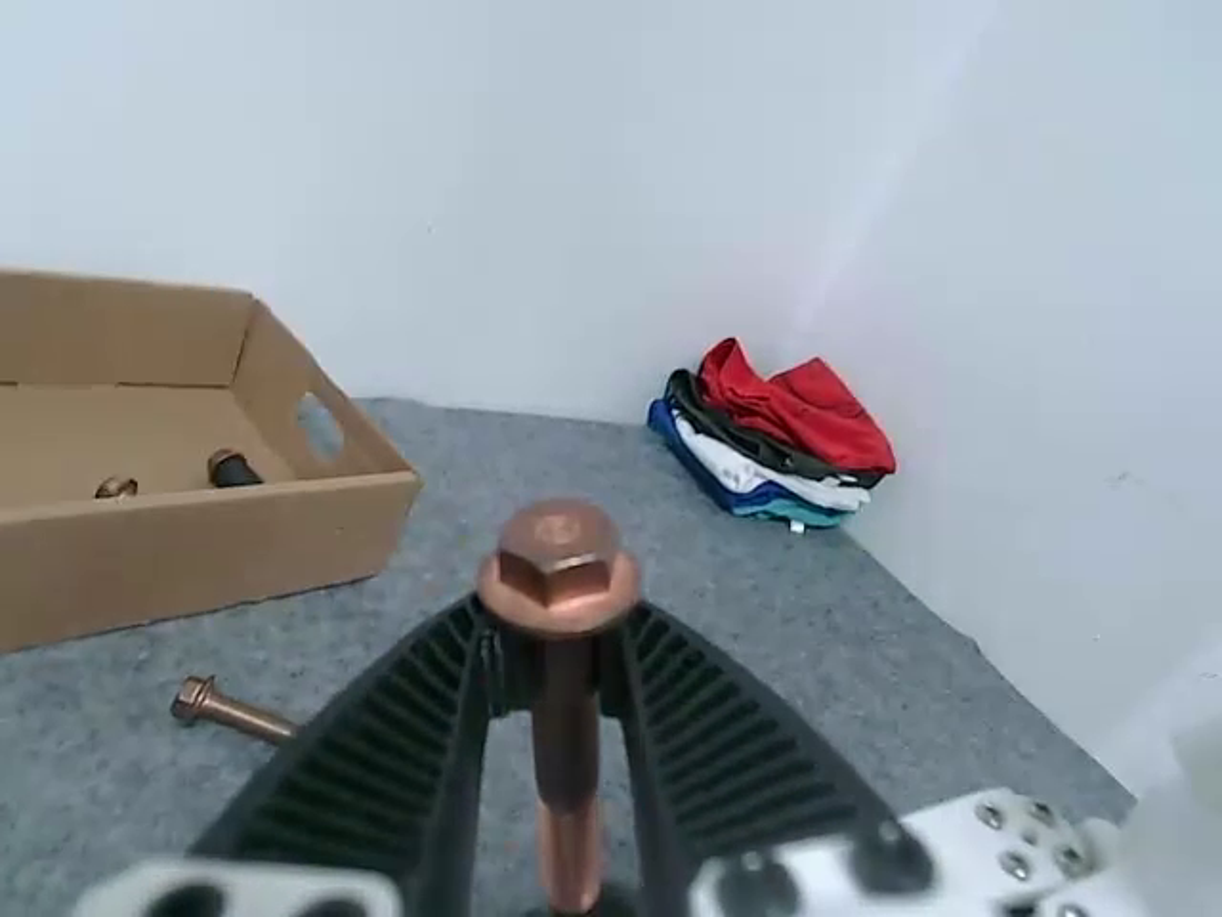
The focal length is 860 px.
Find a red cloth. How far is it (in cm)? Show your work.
Pixel: (804, 405)
Endpoints: (705, 359), (885, 438)
Size in the image = √((885 - 705)² + (438 - 359)²) = 197 px
Actual size ≈ 18.0 cm
Distance from the camera = focal length · actual size / size in the image = 860 · 18.0 / 197 = 78.6 cm
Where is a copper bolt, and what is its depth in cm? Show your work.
Pixel: (197, 702)
Endpoints: (177, 695), (289, 721)
Size in the image = √((289 - 177)² + (721 - 695)²) = 115 px
Actual size ≈ 4.3 cm
Distance from the camera = focal length · actual size / size in the image = 860 · 4.3 / 115 = 32.2 cm
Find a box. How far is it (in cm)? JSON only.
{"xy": [128, 377], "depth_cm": 49.5}
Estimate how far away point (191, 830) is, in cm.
30.4
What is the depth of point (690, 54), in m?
0.607
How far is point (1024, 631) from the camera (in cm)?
70.6
